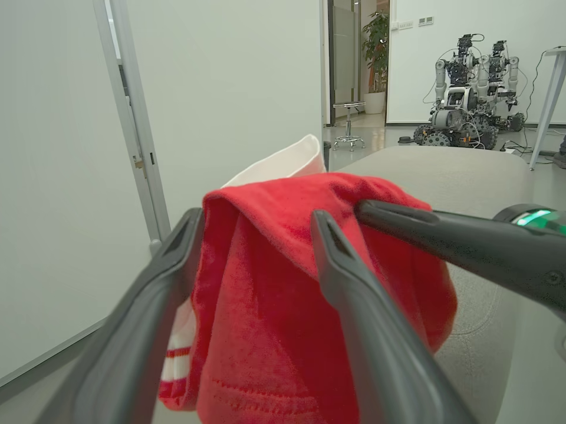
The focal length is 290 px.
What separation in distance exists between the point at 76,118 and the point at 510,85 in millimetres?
3468

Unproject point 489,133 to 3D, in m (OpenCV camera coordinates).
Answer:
(1.658, -0.630, 2.465)

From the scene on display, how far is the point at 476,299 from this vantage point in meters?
0.417

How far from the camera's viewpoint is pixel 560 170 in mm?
2011

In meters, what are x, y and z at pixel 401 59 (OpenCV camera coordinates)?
(1.365, -1.764, 3.419)

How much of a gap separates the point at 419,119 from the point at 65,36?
367.0 centimetres

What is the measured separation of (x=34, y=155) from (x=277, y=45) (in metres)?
0.942

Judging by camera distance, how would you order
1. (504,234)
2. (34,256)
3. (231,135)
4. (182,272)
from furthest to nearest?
(231,135)
(34,256)
(504,234)
(182,272)

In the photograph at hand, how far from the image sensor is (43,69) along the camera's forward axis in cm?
55.0

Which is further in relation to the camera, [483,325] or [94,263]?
[94,263]

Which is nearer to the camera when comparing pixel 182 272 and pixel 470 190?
pixel 182 272

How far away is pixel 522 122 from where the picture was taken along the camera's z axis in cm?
276.3

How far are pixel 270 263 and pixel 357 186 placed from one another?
0.170 ft

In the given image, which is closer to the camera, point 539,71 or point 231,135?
point 231,135

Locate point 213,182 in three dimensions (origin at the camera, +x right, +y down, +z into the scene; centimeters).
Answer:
(-24.3, -10.4, 99.4)

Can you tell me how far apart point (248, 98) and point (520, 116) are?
286.4 cm

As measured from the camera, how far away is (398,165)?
0.947m

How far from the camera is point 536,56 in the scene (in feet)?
8.562

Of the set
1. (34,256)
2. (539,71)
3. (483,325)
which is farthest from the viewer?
(539,71)

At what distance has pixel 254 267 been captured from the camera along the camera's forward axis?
0.378ft

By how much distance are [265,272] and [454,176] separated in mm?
845

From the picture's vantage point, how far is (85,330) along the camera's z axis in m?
0.729

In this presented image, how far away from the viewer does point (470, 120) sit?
2476 mm
